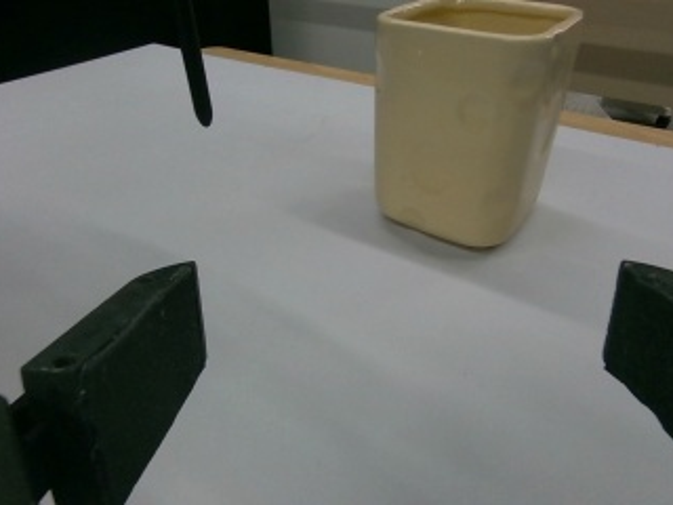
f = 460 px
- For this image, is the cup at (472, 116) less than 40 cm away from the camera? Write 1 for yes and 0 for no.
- 1
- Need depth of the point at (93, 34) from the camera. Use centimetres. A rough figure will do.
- 113 cm.
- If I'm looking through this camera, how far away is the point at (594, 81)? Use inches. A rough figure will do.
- 50 in.
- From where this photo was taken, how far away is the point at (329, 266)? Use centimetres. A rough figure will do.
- 24 cm.
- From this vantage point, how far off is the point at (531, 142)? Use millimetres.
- 203 mm.
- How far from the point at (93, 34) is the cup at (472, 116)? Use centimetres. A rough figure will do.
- 122 cm.
